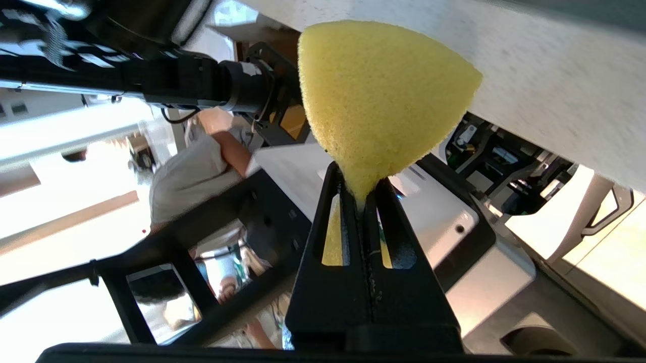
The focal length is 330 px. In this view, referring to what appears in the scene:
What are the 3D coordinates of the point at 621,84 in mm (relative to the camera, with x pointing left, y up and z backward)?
(-232, 77, -250)

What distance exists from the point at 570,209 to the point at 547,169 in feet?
0.442

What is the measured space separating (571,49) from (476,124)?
0.875 m

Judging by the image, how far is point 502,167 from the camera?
3.298 ft

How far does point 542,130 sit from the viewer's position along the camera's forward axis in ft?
0.994

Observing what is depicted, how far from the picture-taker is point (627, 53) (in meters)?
0.242

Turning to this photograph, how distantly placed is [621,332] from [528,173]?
76.8 cm

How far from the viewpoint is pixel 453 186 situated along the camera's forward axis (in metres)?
0.444

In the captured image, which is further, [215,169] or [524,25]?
[215,169]

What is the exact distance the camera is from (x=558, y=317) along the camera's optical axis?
1.192 ft

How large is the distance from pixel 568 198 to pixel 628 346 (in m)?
0.748

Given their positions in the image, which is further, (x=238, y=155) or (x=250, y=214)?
(x=238, y=155)

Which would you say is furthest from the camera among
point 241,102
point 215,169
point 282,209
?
point 215,169

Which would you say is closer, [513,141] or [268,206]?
[268,206]

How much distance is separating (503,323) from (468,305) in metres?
0.044

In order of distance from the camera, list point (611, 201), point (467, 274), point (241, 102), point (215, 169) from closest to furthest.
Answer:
1. point (467, 274)
2. point (241, 102)
3. point (611, 201)
4. point (215, 169)

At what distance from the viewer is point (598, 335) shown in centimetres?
34.3

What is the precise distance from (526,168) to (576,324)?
0.750 m

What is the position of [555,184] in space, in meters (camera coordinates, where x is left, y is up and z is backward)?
(-0.706, -0.005, -0.975)

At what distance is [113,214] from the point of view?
3090 mm

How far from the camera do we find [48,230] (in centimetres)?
281.4

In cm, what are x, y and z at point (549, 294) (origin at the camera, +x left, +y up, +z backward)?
(-25.6, -12.6, -36.4)

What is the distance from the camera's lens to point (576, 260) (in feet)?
3.342
